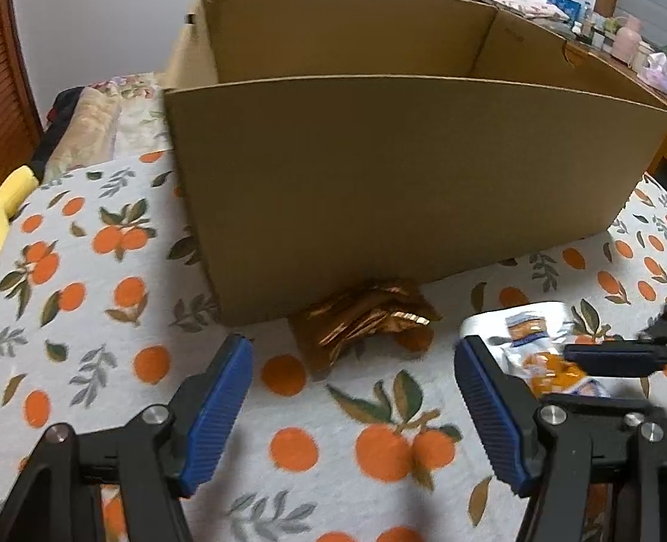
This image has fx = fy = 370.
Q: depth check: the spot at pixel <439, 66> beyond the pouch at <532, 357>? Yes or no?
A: yes
